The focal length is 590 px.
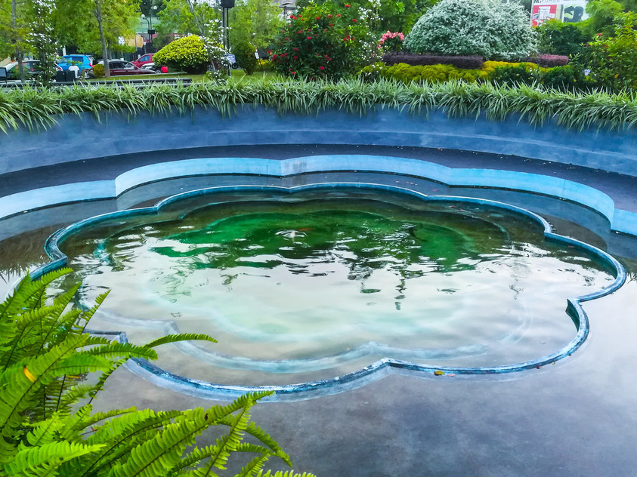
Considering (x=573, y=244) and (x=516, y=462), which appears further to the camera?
(x=573, y=244)

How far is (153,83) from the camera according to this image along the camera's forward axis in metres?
11.9

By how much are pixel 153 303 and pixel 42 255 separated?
75.3 inches

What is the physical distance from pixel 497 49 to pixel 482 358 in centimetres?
1655

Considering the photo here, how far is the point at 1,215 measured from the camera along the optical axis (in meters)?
8.21

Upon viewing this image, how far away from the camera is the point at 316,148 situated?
11.5m

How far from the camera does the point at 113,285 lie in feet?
20.6

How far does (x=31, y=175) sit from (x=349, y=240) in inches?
211

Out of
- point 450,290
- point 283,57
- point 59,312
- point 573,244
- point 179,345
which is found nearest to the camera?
point 59,312

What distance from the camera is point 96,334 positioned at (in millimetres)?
5060

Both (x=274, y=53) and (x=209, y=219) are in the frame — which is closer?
(x=209, y=219)

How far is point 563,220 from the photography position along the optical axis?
826 cm

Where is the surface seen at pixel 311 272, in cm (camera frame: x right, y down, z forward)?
(-8, 38, 674)

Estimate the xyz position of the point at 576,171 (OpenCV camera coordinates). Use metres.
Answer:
(4.29, -1.11, 9.81)

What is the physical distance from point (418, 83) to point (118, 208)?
795cm

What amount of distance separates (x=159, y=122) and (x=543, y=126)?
23.4ft

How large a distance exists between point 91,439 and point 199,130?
10135 mm

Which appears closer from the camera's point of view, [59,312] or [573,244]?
[59,312]

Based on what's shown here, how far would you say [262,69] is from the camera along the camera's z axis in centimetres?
2471

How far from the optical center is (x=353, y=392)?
4285 mm

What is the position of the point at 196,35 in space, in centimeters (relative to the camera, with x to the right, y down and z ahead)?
(-527, -873, 2562)

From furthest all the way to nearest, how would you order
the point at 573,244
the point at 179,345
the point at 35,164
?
the point at 35,164, the point at 573,244, the point at 179,345

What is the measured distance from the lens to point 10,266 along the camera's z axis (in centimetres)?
663
